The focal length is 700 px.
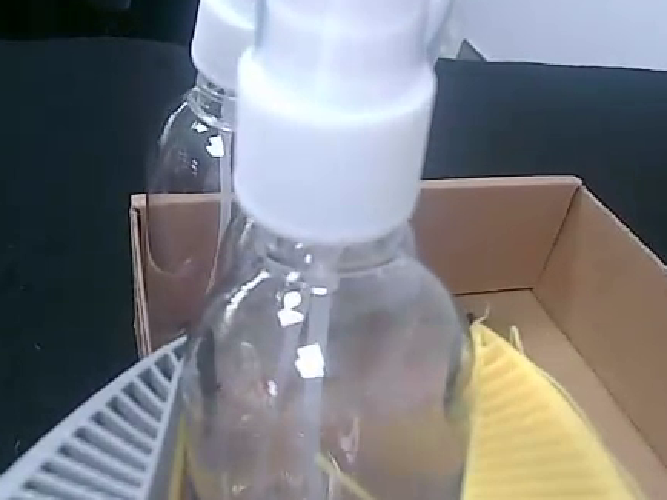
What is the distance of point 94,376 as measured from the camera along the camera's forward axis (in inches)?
8.51

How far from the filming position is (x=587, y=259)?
259mm

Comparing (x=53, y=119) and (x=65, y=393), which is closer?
(x=65, y=393)

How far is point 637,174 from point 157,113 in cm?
25.8

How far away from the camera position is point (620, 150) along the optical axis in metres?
0.408

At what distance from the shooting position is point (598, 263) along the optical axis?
0.255 m

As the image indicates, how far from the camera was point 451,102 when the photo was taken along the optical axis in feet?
1.348

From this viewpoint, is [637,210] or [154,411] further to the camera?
[637,210]

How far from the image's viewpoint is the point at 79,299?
239 mm

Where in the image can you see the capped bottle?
(318, 402)

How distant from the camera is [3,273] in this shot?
24.1 centimetres

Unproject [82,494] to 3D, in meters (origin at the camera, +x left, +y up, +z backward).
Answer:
(0.031, -0.030, -0.087)

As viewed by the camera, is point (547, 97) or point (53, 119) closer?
point (53, 119)

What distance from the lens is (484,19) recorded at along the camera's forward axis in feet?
4.425

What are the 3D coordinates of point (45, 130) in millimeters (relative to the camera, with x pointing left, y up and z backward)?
(131, 55, -311)

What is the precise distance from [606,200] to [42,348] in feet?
0.908

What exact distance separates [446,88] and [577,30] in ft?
2.667

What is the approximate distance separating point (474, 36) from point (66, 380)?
1310 mm
